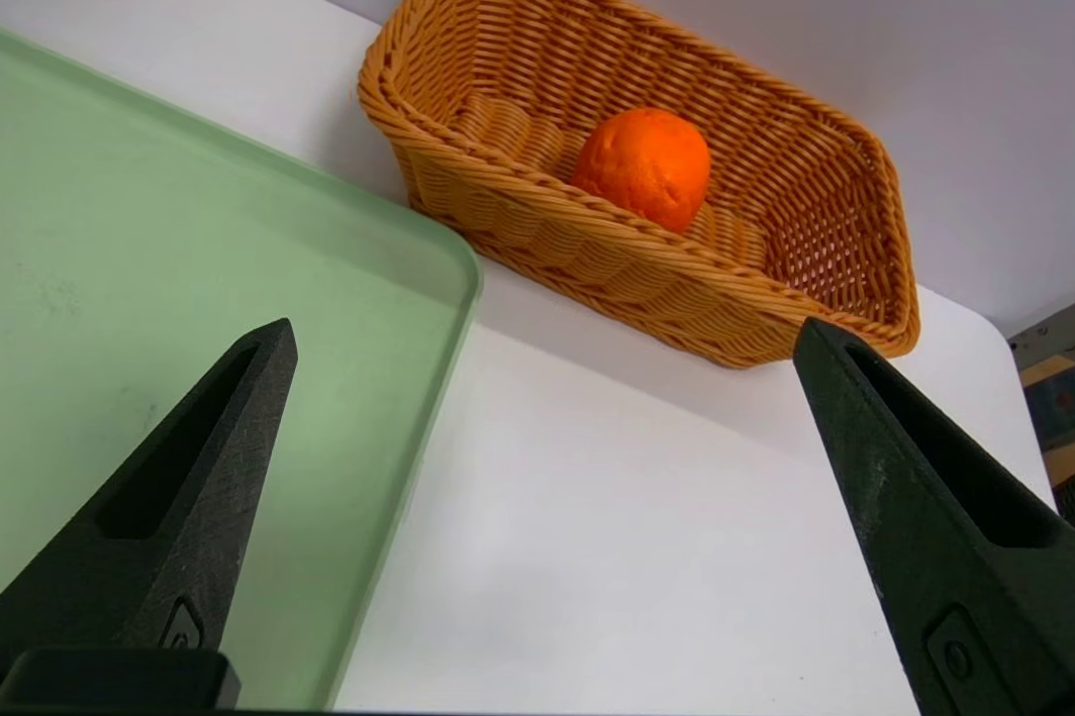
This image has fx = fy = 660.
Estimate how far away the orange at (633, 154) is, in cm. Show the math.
True size ≈ 6.6 cm
Edges: (591, 135), (706, 188)
Apparent size = √((706 − 591)² + (188 − 135)²) = 127 px
Depth = focal length × true size ÷ apparent size = 660 × 6.6 ÷ 127 = 34.3 cm
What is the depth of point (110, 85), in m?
0.33
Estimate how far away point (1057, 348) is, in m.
0.76
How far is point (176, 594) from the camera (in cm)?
7.3
